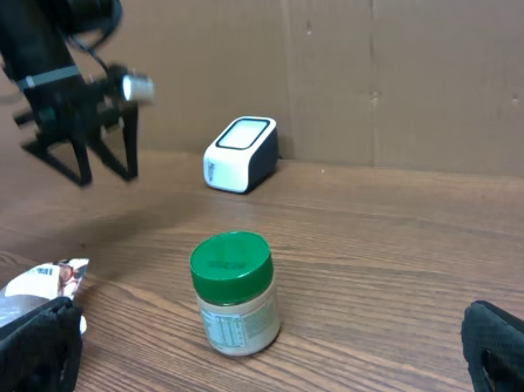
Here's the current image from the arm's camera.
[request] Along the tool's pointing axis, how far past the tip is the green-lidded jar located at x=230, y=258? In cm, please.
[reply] About 17.8 cm.
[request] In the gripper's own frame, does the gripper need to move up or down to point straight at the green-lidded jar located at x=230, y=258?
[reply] Down.
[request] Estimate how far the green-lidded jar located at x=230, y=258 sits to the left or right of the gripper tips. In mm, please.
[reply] 41 mm to the left.
